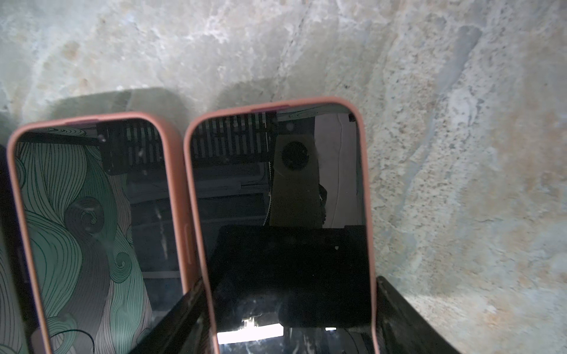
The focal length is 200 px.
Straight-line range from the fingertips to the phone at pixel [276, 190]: 46 millimeters.
